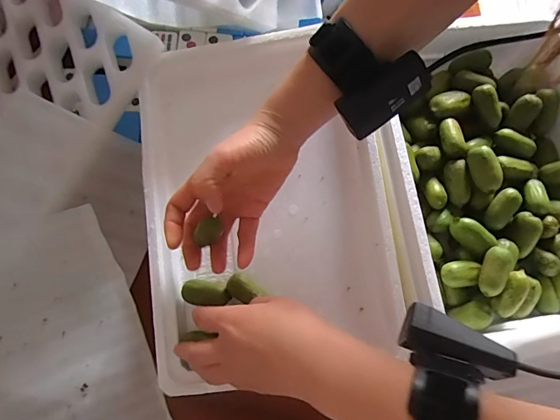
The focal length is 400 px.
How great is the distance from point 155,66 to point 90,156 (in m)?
0.11

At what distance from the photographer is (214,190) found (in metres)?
0.31

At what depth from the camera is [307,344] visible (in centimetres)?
27.2

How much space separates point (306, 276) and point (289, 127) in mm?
148

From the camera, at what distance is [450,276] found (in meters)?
0.38

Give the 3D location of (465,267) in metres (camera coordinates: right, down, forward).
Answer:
(0.176, 0.054, 0.380)

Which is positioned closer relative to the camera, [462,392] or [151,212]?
[462,392]

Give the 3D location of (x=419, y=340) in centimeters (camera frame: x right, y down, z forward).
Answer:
(9.2, 8.7, 26.6)

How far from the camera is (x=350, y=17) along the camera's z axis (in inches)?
12.03

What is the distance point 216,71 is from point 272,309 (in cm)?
25.8

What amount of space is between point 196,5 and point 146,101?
0.11 metres

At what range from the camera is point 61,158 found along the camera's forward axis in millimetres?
364

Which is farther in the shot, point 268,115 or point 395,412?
point 268,115

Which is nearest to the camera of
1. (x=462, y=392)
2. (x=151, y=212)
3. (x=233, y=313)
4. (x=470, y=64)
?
(x=462, y=392)

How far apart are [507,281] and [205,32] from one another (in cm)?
40.9

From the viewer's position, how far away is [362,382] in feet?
0.80

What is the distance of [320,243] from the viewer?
0.40m

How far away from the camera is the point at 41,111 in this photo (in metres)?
0.34

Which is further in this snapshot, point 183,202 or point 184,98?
point 184,98

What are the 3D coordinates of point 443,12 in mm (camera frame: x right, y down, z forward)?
(124, -150, 306)

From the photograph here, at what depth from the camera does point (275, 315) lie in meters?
0.30

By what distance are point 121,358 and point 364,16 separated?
0.37 meters

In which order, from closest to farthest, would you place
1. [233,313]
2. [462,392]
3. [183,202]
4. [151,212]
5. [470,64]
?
1. [462,392]
2. [233,313]
3. [183,202]
4. [151,212]
5. [470,64]
